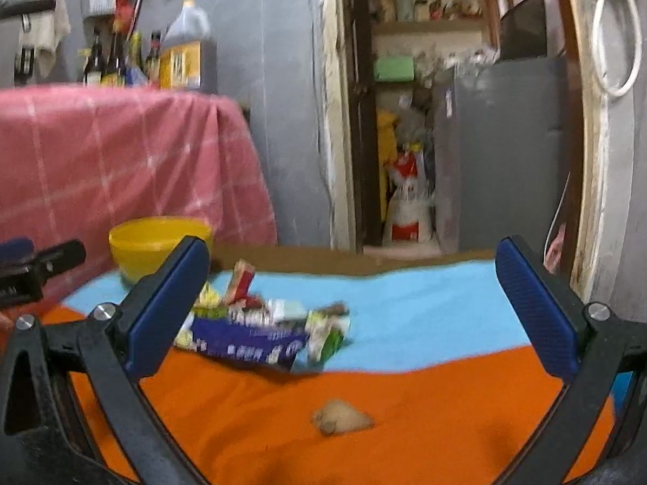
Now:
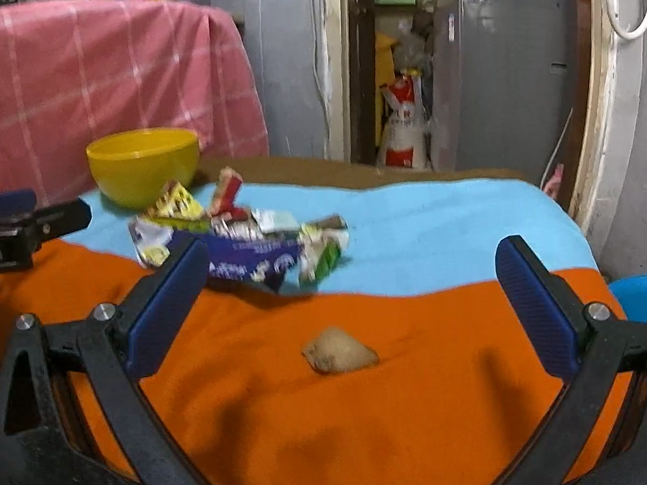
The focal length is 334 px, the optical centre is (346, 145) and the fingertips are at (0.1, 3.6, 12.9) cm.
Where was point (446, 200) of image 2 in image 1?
[440, 284]
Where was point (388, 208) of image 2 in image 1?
[386, 294]
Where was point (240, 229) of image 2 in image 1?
[254, 316]
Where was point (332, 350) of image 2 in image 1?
[335, 416]
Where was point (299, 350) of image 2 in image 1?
[308, 416]
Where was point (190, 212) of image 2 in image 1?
[208, 301]
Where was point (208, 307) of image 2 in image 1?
[230, 383]
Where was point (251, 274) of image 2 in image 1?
[266, 357]
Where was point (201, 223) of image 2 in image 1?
[219, 311]
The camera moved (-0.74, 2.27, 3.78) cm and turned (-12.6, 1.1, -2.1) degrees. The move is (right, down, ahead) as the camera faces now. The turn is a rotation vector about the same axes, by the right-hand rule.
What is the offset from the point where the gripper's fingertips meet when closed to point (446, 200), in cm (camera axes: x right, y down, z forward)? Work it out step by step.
Match in image 1: (440, 284)
Lens distortion: too large to triangulate
Estimated depth ≈ 28.7 cm
Right of the camera ≈ 8.9 cm
Down from the camera ≈ 4.9 cm
From the fingertips = (right, down, depth) − fingertips = (8.9, 4.9, 28.7) − (0.1, 3.6, 12.9) = (8.8, 1.3, 15.8) cm
Would closing now pinch that exact spot? no
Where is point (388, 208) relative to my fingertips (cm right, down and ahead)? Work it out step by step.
Match in image 1: (386, 294)
Lens distortion: too large to triangulate
Estimated depth ≈ 29.5 cm
Right of the camera = (x − centre x) × depth / focal length = (388 − 346) × 29.5 / 334 = 3.7 cm
Down from the camera = (y − centre y) × depth / focal length = (208 − 145) × 29.5 / 334 = 5.6 cm
From the fingertips = (right, down, depth) − fingertips = (3.7, 5.6, 29.5) − (0.1, 3.6, 12.9) = (3.6, 2.0, 16.6) cm
Would closing now pinch that exact spot? no
